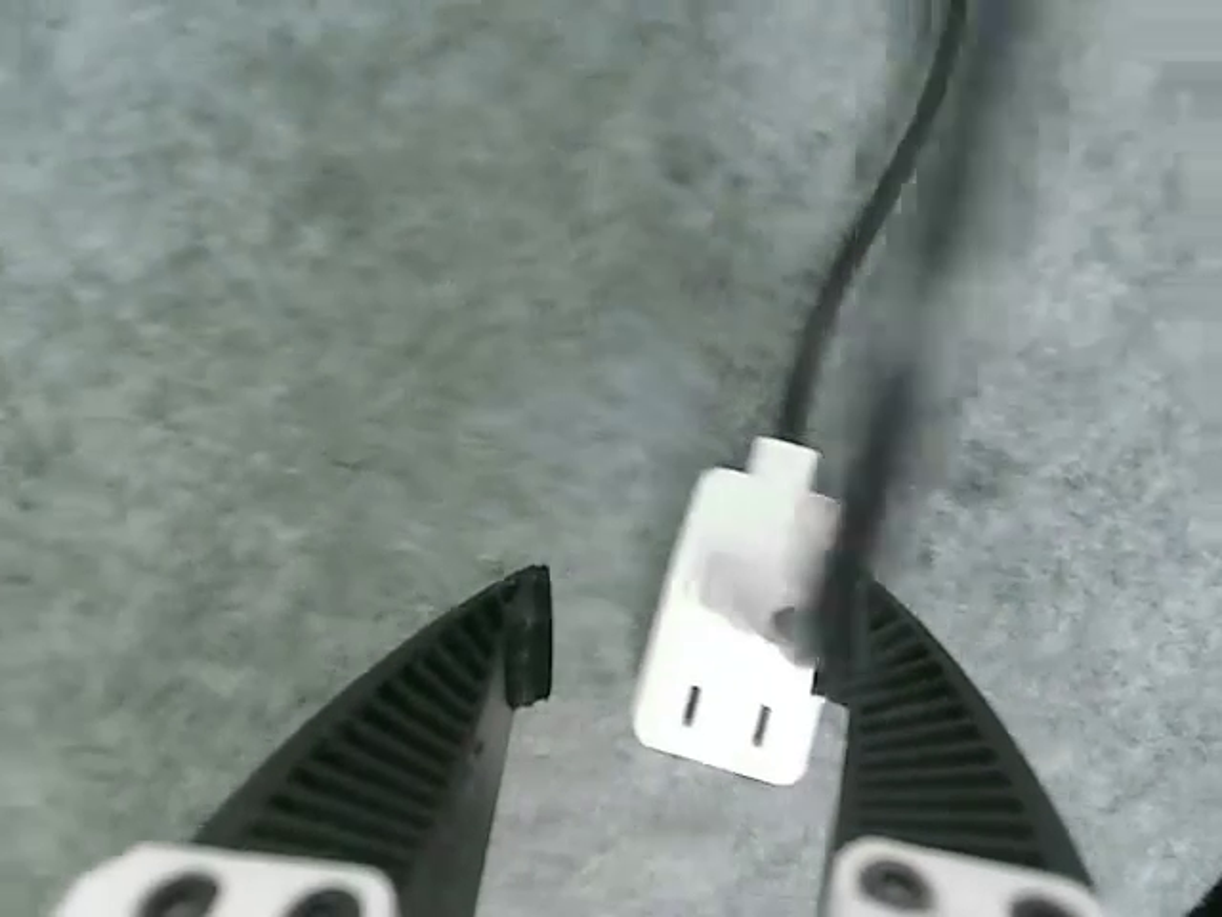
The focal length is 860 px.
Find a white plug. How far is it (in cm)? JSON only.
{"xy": [728, 702], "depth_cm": 16.0}
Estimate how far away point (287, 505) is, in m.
0.157
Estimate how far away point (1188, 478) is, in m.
0.173
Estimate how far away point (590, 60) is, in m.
0.152
